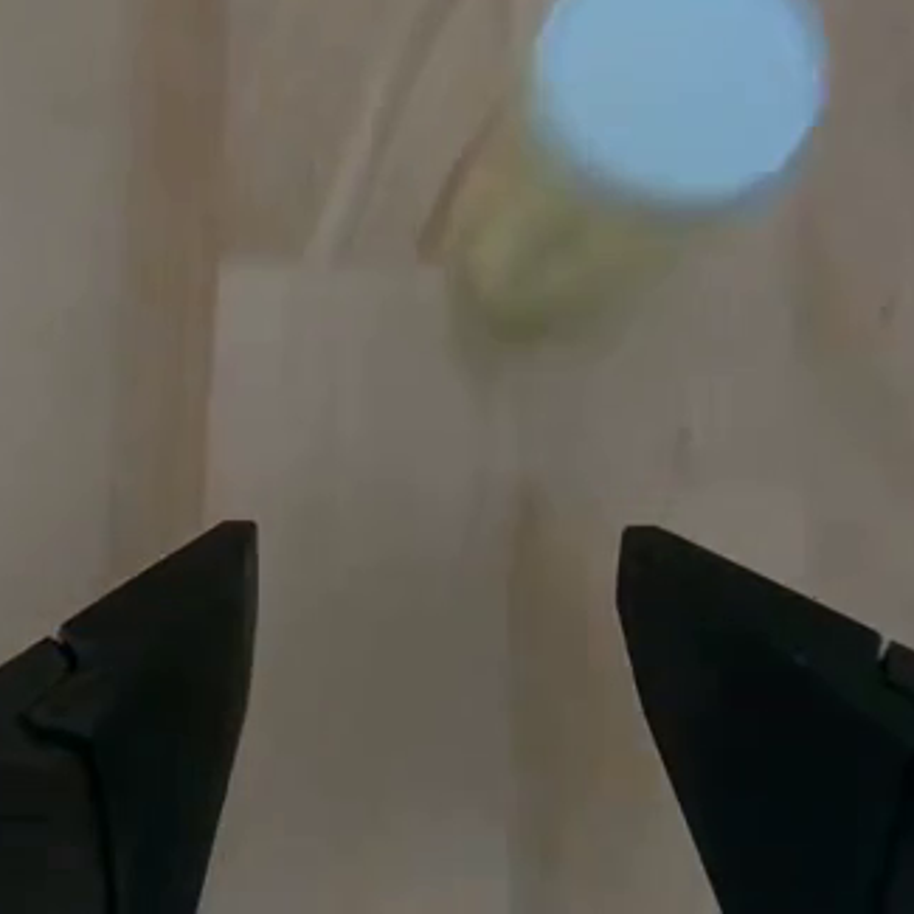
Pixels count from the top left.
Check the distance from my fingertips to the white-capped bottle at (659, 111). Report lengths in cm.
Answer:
It measures 5.7 cm.
